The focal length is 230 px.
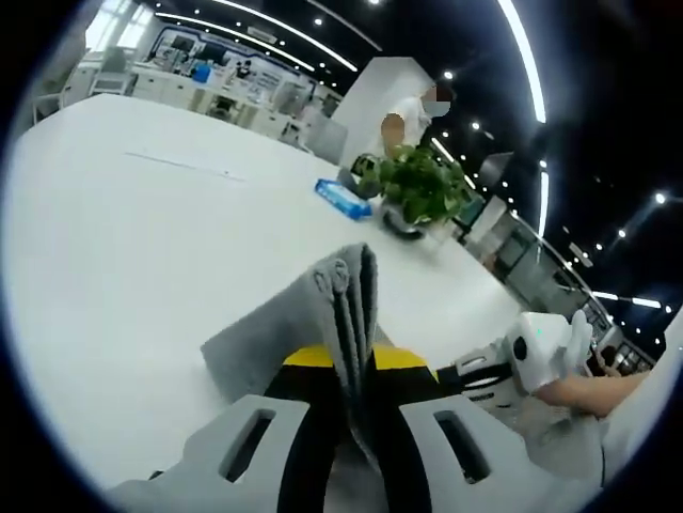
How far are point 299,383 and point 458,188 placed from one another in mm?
746

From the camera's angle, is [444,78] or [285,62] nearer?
[444,78]

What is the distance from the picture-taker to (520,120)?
101.84 inches

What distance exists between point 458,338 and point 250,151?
760 mm

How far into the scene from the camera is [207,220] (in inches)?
10.69

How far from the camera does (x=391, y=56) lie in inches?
121.53

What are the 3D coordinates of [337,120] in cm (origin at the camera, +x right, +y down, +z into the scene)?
(-23.7, -236.1, 366.6)

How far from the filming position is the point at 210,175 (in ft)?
1.21

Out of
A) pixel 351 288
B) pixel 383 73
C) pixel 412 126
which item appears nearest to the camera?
pixel 351 288

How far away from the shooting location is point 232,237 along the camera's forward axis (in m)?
0.28

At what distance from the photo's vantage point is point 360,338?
9.2 centimetres

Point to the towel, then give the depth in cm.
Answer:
(343, 310), 9.2 cm

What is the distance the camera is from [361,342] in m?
0.09

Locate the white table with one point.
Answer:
(128, 246)

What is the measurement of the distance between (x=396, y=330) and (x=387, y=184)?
1.553 ft

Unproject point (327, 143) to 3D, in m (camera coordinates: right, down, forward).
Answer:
(-0.257, -1.150, 2.271)

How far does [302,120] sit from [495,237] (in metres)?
5.12

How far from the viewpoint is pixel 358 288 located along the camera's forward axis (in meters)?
0.10

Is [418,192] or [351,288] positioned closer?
[351,288]
